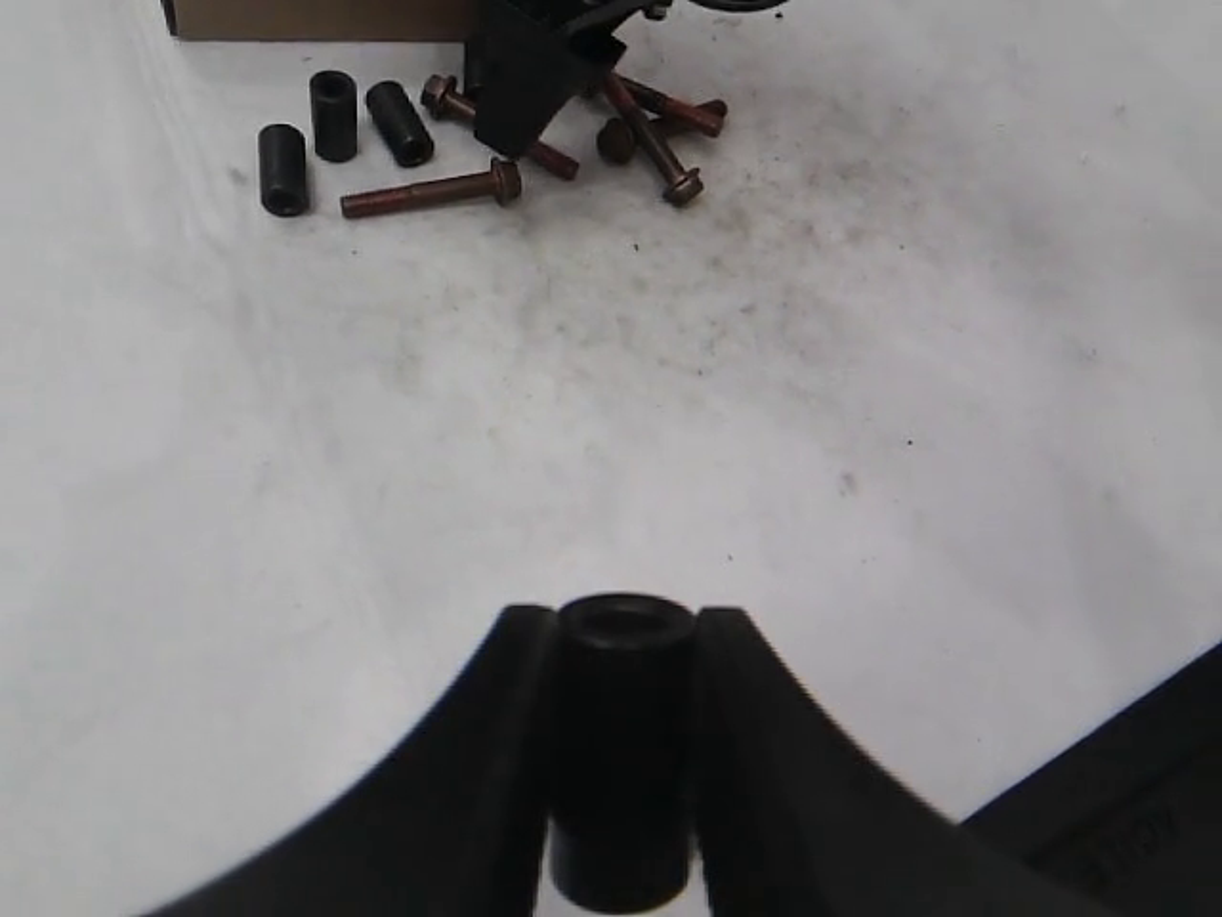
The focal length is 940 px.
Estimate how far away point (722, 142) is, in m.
0.449
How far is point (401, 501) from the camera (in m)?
0.327
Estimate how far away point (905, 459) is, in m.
0.385
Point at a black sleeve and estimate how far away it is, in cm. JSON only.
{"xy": [619, 765], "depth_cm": 10.7}
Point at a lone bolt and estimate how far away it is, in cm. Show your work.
Location: (430, 190)
Edge pixels: (343, 197), (520, 179)
Size in pixels = √((520 − 343)² + (197 − 179)²) = 178 px
Physical size ≈ 7.1 cm
Distance = focal length × physical size / size in pixels = 940 × 7.1 / 178 = 37.5 cm
